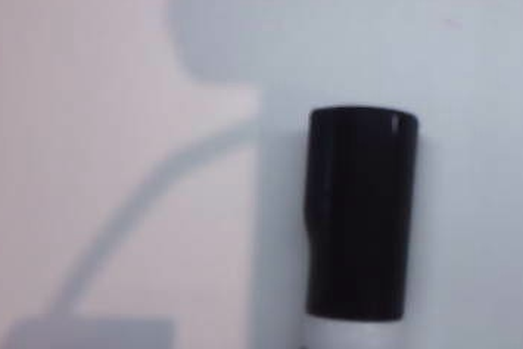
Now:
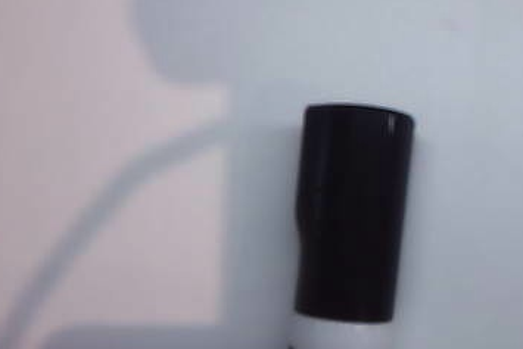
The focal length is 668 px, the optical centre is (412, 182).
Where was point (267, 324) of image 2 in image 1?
[283, 326]
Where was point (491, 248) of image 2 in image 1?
[502, 245]
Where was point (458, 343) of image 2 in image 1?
[472, 341]
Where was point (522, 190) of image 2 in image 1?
out of view
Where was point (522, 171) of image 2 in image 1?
out of view
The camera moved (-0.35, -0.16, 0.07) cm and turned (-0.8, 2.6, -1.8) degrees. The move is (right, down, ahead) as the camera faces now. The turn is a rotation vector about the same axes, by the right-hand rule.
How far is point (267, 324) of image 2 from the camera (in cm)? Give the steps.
Same point in image 1: (283, 326)
Lens distortion: small
Without the rotation = (283, 326) rotated by (0.8, -2.6, 1.8) degrees = (247, 313)
Disparity in x = 247 - 267 = -20 px
Pixels from centre = 247 - 412 = -165 px
Depth = (focal length * move right - pixels from centre * move ahead) / disparity = (668 * (-0.35) - (-165) * 0.07) / (-20) = (-233.8 - (-11.55)) / (-20) = -222.25 / (-20) = 11.1 cm
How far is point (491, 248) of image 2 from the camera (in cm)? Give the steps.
Same point in image 1: (502, 245)
Lens distortion: small
Without the rotation = (502, 245) rotated by (0.8, -2.6, 1.8) degrees = (469, 238)
Disparity in x = 469 - 491 = -22 px
Pixels from centre = 469 - 412 = 57 px
Depth = (focal length * move right - pixels from centre * move ahead) / disparity = (668 * (-0.35) - 57 * 0.07) / (-22) = (-233.8 - 3.99) / (-22) = -237.79 / (-22) = 10.8 cm
